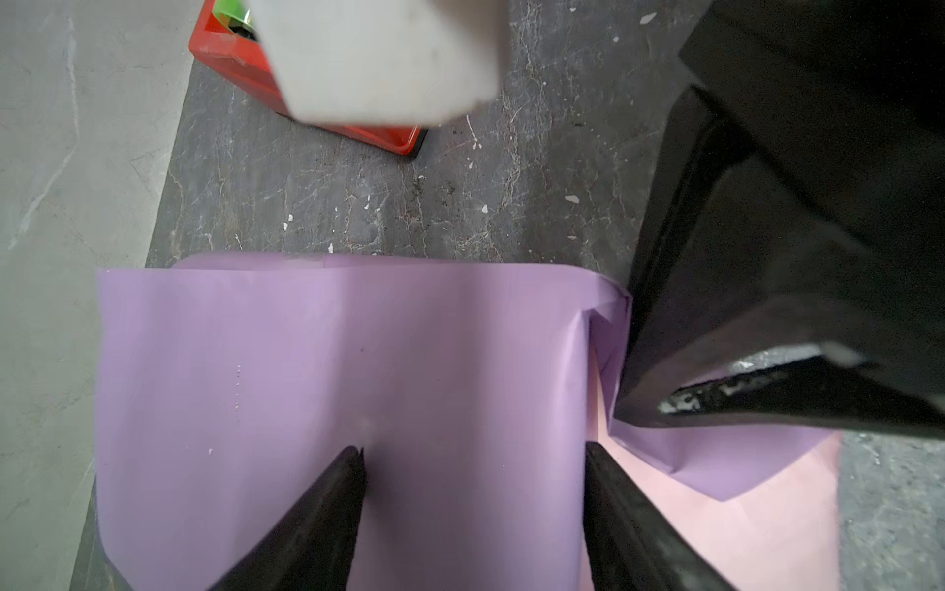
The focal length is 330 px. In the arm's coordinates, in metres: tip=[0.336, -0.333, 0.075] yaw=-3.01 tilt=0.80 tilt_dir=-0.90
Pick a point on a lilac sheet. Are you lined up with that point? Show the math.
Lilac sheet: pixel (273, 364)
Where the gripper would land if lowered straight down: (469, 471)
Gap right in the image: about -0.066 m
Gap up in the image: about 0.028 m
Image right, in the arm's axes = (cos(yaw), sin(yaw)) = (cos(-3.01), sin(-3.01)) = (-0.991, -0.131)
Image up, in the arm's axes = (-sin(yaw), cos(yaw)) = (0.131, -0.991)
Move = gap right * image right + gap up * image up = -0.066 * (-0.991, -0.131) + 0.028 * (0.131, -0.991) = (0.069, -0.019) m
Goal = tip + move = (0.336, -0.333) + (0.069, -0.019) = (0.405, -0.352) m
Length of the move = sqrt(0.069^2 + (-0.019)^2) = 0.072 m
Lined up (within 0.02 m)? 0.072 >= 0.02, so no
